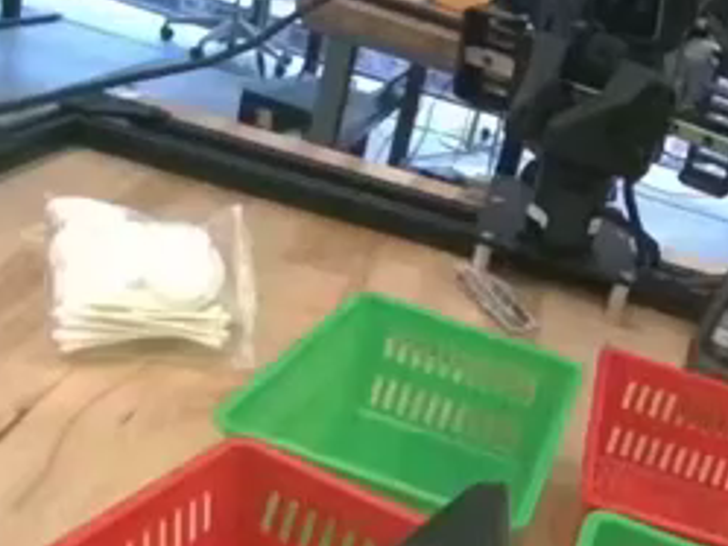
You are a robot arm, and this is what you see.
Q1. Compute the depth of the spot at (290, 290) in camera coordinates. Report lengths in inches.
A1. 23.4in

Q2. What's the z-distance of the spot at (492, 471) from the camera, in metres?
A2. 0.439m

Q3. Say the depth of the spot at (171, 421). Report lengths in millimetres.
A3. 432mm

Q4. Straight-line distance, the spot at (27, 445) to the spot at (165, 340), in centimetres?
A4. 11.3cm

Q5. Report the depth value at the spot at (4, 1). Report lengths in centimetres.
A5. 481.0cm

